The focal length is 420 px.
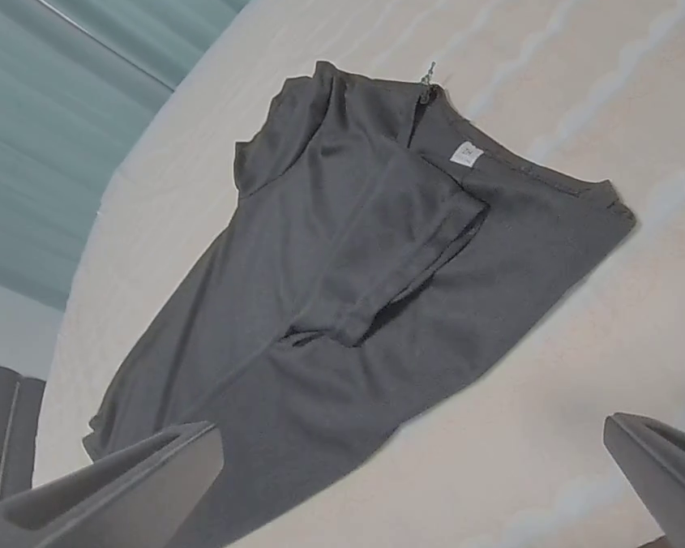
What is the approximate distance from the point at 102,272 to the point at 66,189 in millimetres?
1283

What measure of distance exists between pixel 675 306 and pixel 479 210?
112 millimetres

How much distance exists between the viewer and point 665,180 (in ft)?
0.509

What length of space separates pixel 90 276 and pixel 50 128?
1068 millimetres

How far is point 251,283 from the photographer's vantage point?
0.382 m

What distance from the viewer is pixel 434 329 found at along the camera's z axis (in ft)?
0.715

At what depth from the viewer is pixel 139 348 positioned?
53.4 cm

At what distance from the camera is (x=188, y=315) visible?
1.471 feet

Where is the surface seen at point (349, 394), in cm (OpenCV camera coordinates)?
(0.4, 7.1, 24.6)

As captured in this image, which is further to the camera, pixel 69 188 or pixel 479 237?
pixel 69 188

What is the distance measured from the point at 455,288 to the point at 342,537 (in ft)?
0.509

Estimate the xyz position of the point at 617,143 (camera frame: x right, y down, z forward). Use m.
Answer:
(0.139, -0.064, 0.179)

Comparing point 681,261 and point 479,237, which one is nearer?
point 681,261

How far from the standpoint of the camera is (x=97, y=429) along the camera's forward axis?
54.0 centimetres

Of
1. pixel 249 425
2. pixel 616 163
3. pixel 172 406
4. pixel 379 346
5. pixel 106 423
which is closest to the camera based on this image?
pixel 616 163

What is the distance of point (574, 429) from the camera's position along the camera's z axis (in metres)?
0.158

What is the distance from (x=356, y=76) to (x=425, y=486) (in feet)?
1.124

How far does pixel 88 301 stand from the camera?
942mm

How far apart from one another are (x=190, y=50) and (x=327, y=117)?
1.491m

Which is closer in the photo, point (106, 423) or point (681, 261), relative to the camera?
point (681, 261)

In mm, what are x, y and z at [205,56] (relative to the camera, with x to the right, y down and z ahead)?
(-463, -688, 1241)

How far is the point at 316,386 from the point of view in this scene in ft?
0.888

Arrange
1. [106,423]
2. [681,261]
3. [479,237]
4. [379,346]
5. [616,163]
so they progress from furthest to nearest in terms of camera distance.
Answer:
[106,423], [379,346], [479,237], [616,163], [681,261]
